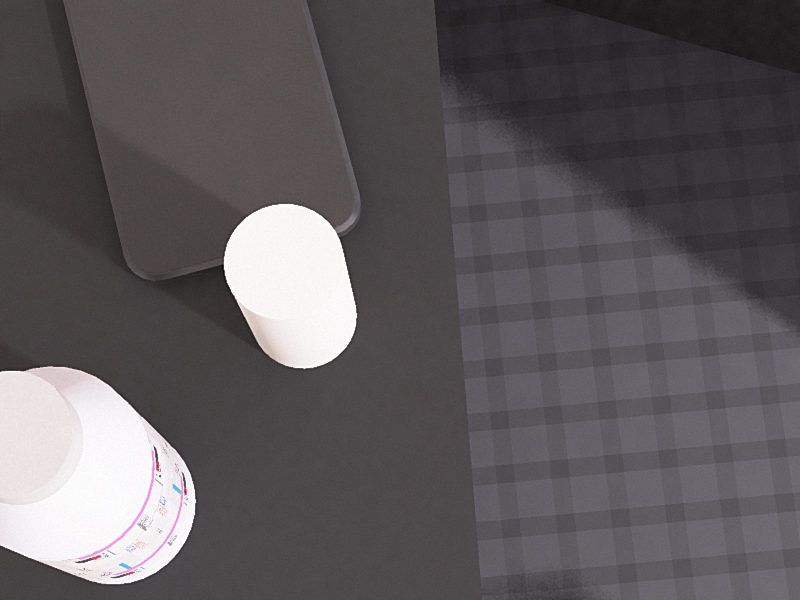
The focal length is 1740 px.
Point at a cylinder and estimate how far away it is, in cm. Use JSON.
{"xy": [292, 284], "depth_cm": 48.0}
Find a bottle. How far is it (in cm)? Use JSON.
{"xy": [87, 479], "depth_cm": 42.3}
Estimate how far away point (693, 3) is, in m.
0.747
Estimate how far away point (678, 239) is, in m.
0.769
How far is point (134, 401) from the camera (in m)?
0.542
